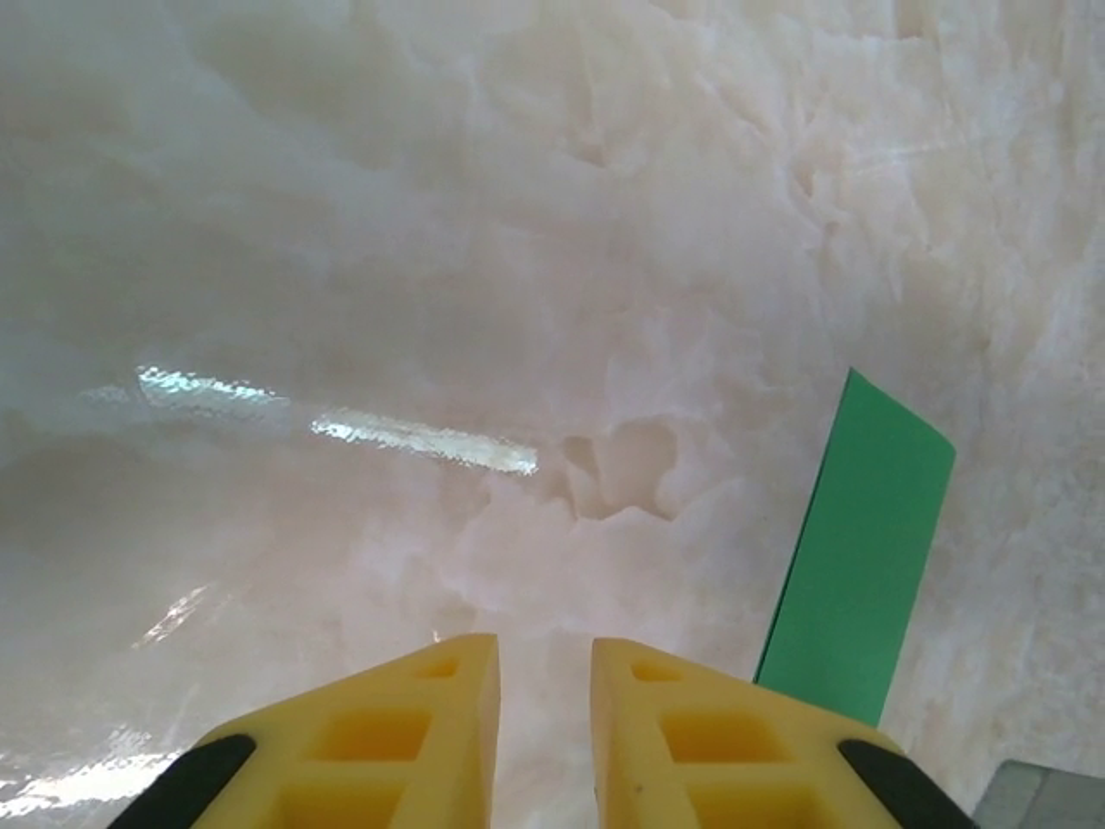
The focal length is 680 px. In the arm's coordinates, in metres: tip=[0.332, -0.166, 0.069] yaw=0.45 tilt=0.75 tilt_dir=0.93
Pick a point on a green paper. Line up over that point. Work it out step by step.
Green paper: at (869, 527)
Spot straight below the gripper: (367, 560)
Offset right in the image ≈ 0.198 m
Offset up in the image ≈ -0.027 m (as if seen from straight overhead; perspective puts the point's pixel above the landing spot)
Image right, in the arm's axes = (cos(yaw), sin(yaw)) = (cos(0.45), sin(0.45)) = (0.900, 0.435)
Image up, in the arm's axes = (-sin(yaw), cos(yaw)) = (-0.435, 0.900)
Move = offset right × image right + offset up × image up = 0.198 × (0.900, 0.435) + (-0.027) × (-0.435, 0.900) = (0.190, 0.062) m
Target = tip + move = (0.332, -0.166) + (0.190, 0.062) = (0.522, -0.104) m
Length of the move = √(0.190² + 0.062²) = 0.200 m
Lined up to begin with (within 0.02 m)? 0.200 ≥ 0.02, so no
